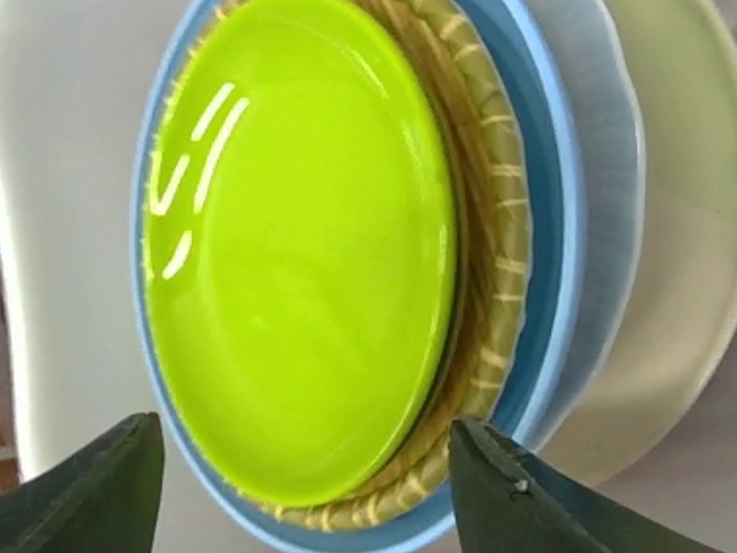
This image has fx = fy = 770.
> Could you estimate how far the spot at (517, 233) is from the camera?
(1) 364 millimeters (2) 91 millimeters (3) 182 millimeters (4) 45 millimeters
(3) 182 millimeters
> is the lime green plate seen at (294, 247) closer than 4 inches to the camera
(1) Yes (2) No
(2) No
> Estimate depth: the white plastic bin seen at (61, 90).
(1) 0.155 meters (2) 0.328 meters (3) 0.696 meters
(2) 0.328 meters
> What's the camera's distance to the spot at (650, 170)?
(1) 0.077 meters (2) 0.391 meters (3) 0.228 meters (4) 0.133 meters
(3) 0.228 meters
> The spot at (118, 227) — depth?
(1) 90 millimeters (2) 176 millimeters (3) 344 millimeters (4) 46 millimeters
(3) 344 millimeters
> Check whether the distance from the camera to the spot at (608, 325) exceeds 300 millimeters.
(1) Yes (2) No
(2) No
